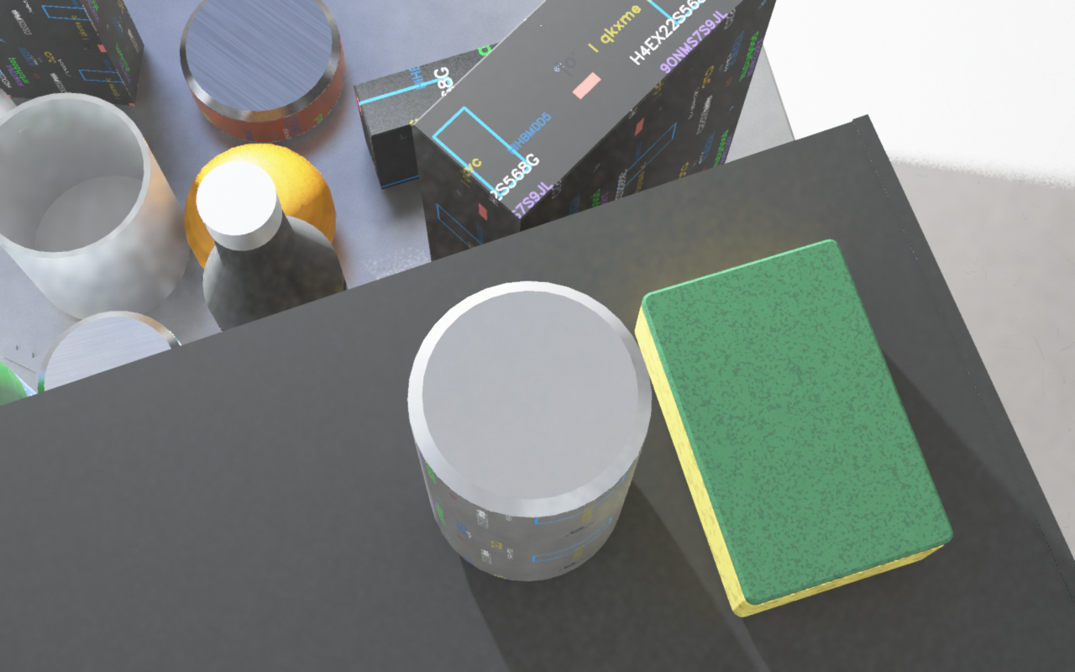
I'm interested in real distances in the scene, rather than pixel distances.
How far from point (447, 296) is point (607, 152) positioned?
0.122m

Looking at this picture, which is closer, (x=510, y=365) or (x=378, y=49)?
(x=510, y=365)

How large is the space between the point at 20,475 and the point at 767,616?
0.844 ft

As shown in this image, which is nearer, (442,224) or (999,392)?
(442,224)

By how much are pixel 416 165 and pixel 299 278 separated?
0.633 ft

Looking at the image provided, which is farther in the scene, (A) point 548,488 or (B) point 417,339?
(B) point 417,339

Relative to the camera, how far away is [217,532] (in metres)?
0.536

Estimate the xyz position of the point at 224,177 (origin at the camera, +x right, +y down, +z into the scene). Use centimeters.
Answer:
(-11.9, -6.0, 60.4)

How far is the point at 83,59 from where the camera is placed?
0.813 metres

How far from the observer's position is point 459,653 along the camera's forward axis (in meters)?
0.525

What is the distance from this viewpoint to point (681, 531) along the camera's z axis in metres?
0.538

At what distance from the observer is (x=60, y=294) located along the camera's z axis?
789 millimetres

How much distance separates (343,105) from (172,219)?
0.124 metres

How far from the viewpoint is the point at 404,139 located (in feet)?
2.631

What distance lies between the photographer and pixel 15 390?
677mm

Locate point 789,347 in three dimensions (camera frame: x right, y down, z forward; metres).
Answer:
(0.082, 0.004, 0.521)

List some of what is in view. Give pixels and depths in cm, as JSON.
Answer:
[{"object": "can", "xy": [263, 65], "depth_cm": 83.4}]

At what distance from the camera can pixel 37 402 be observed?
0.548 metres
